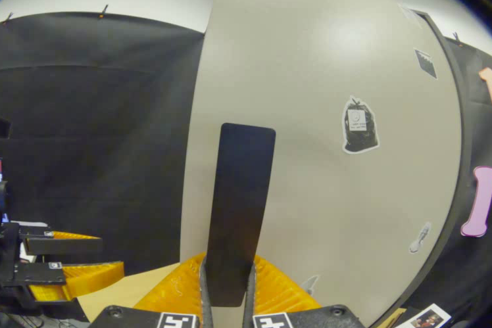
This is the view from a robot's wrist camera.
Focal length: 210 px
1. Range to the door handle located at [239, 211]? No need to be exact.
The depth is 116 mm.
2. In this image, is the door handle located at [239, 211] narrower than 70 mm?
Yes
